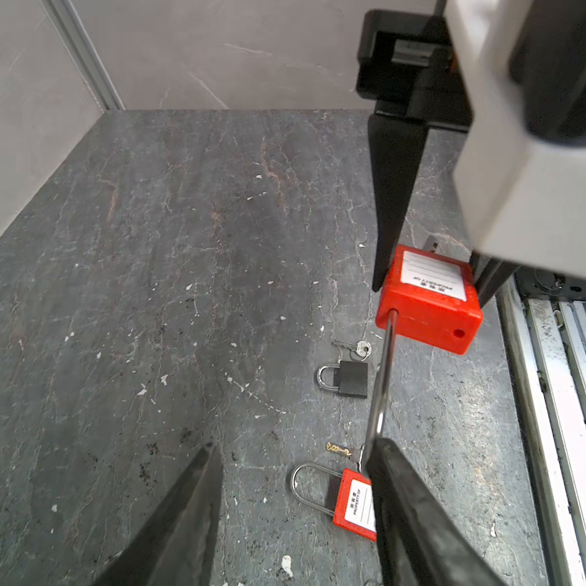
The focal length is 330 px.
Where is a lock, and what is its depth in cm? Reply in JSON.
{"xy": [353, 513], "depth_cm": 25.6}
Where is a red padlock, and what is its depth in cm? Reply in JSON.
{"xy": [429, 289], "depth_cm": 13.8}
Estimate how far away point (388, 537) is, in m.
0.073
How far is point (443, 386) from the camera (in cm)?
32.2
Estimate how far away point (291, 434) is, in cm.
31.2
